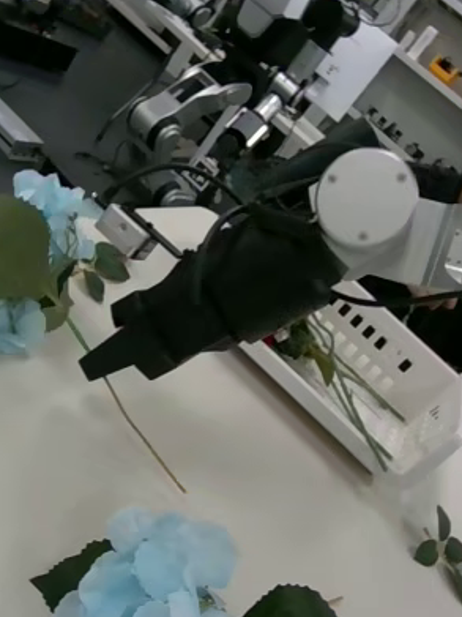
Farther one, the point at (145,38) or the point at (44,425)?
The point at (145,38), it's more distant.
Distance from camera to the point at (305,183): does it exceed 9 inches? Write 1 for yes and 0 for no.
1
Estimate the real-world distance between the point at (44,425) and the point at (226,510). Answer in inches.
Estimated: 7.0 inches.
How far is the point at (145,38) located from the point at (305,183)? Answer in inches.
That's roughly 239.1 inches.
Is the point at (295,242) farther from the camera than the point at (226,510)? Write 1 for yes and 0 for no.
0
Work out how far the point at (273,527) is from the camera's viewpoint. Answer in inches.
It's 22.2 inches away.
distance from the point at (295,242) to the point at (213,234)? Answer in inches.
My estimate is 2.4 inches.
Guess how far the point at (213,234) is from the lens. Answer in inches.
I'd say 17.8 inches.
